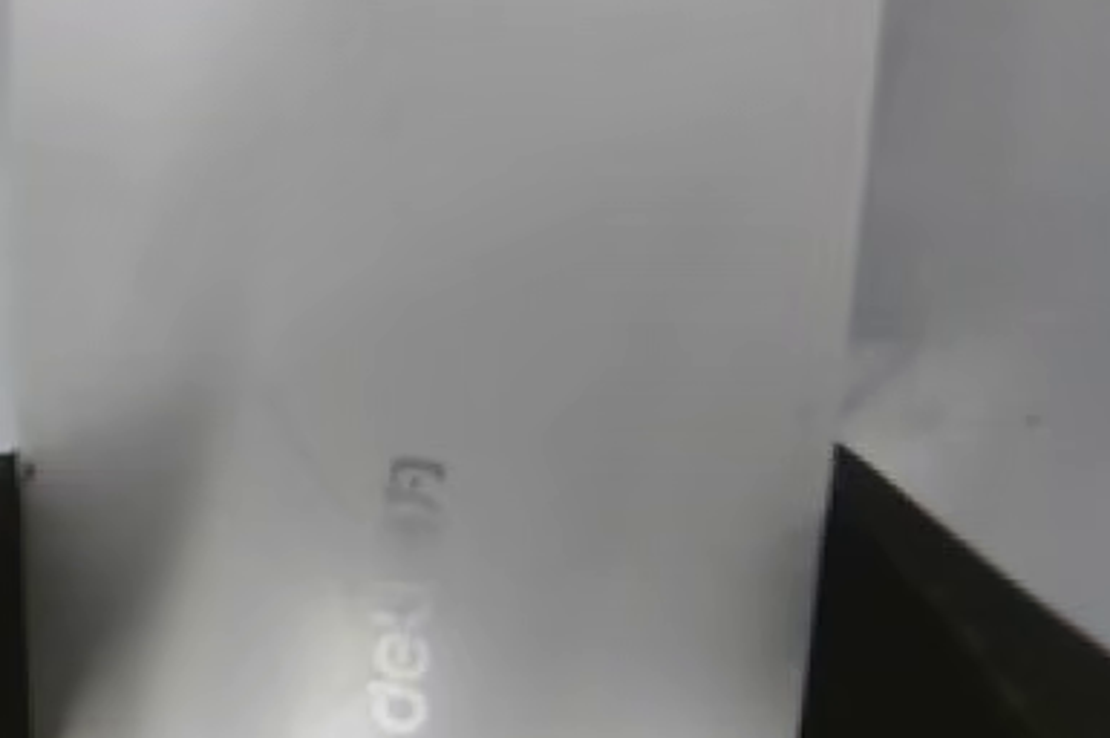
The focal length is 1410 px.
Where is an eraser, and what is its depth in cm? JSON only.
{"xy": [442, 275], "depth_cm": 10.4}
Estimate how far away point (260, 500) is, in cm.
10.9
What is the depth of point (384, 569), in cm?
10.9
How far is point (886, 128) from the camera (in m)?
0.127
